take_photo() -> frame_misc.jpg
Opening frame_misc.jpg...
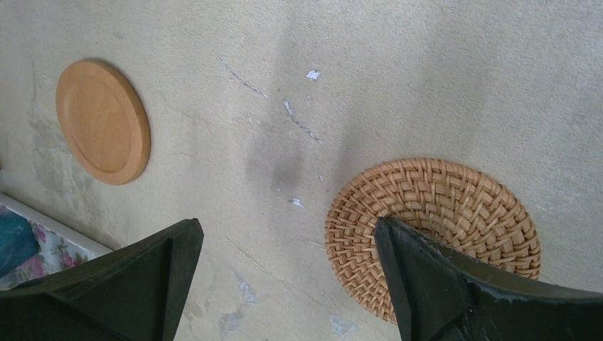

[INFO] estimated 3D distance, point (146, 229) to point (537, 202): 25.5 centimeters
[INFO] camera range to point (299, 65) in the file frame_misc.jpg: 15.2 centimeters
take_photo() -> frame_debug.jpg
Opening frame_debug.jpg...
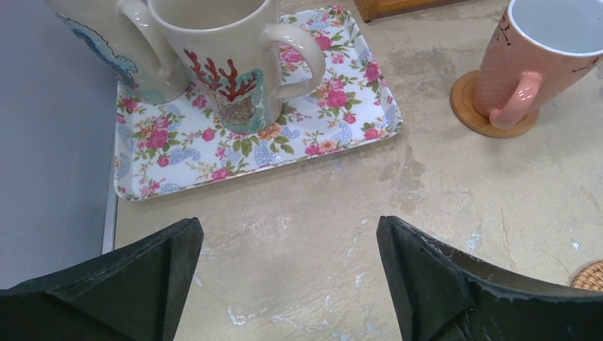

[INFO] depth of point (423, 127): 32.5 centimeters
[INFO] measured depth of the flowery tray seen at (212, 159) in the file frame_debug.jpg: 31.8 centimeters
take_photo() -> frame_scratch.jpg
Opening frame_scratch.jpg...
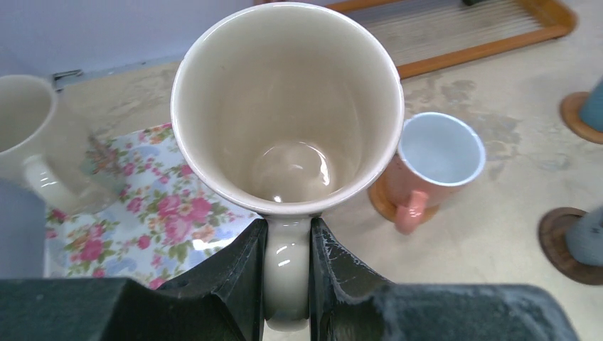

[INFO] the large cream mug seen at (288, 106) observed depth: 17.9 centimeters
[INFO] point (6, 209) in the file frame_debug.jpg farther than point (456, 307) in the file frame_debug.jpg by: 16.4 centimeters
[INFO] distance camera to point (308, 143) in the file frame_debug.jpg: 32.1 centimeters
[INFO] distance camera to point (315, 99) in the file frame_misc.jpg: 15.4 centimeters
